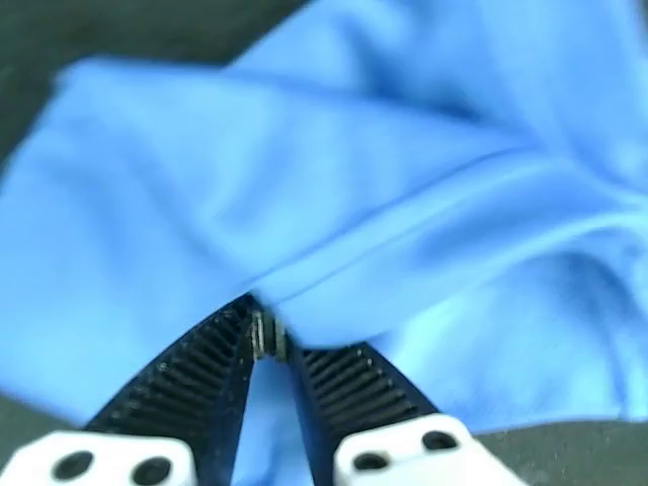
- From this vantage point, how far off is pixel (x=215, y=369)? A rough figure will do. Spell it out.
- Ten centimetres
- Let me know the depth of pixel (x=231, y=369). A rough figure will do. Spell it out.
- Ten centimetres
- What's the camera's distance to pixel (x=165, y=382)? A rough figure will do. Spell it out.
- Nine centimetres
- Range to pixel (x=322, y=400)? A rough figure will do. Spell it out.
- Nine centimetres
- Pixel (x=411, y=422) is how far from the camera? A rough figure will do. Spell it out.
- Eight centimetres
